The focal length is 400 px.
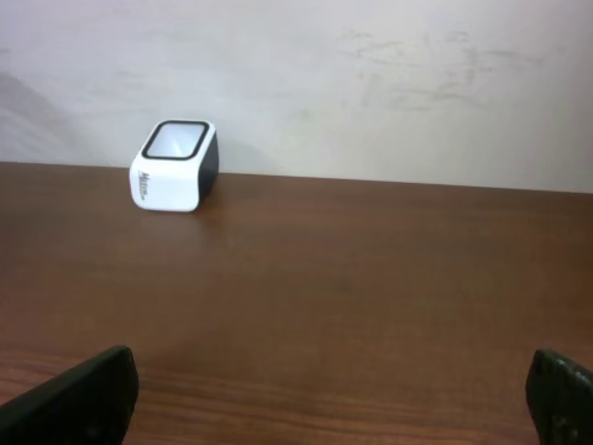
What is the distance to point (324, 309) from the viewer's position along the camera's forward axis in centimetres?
36.8

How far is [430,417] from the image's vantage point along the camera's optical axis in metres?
0.269

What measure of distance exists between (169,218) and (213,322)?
0.214m

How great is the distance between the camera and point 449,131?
1.873 ft

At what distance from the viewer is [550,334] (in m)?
0.332

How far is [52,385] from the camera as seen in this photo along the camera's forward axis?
0.250ft

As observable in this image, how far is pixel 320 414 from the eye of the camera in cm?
27.5

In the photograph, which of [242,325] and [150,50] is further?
[150,50]

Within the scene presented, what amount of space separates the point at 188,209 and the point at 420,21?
1.278 ft

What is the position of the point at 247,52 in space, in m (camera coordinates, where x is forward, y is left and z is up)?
(0.565, 0.067, 0.237)

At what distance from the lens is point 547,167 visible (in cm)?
57.2

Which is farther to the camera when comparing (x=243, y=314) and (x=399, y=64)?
(x=399, y=64)

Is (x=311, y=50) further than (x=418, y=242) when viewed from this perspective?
Yes

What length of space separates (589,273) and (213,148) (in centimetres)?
49.0

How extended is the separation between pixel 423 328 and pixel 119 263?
318 millimetres

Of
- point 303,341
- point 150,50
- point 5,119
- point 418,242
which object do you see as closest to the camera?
point 303,341

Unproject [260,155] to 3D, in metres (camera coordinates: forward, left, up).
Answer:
(0.639, 0.056, 0.106)

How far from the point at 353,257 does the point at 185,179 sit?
9.28 inches

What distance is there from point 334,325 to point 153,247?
9.22 inches

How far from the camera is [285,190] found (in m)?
0.595

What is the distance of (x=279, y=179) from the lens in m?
0.632

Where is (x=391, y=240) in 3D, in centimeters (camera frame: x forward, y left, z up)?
(47.1, -11.3, -2.1)

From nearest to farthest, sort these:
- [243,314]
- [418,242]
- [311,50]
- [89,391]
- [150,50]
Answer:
[89,391] < [243,314] < [418,242] < [311,50] < [150,50]
